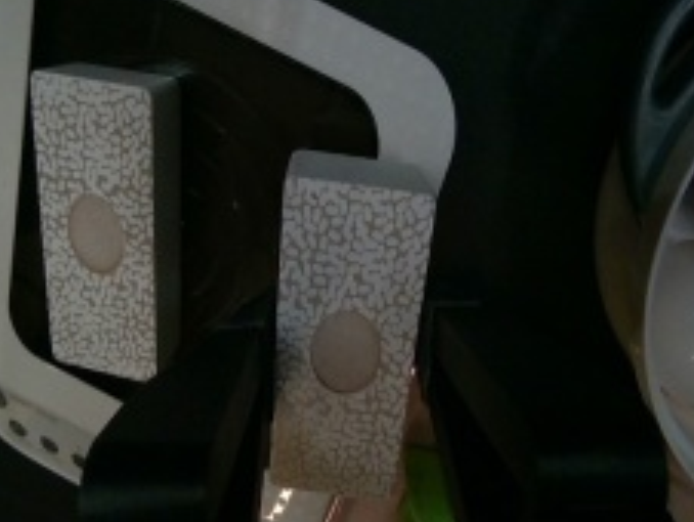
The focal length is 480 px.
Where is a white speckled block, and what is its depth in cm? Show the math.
Position in the image: (348, 330)
Opposite edges: (277, 316), (411, 333)
Size in the image = sqrt((411 - 277)^2 + (333 - 316)^2) = 135 px
Physical size ≈ 3.5 cm
Depth = focal length * physical size / size in the image = 480 * 3.5 / 135 = 12.4 cm
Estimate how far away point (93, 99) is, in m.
0.130
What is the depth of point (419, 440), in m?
0.200
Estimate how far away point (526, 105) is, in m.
0.162
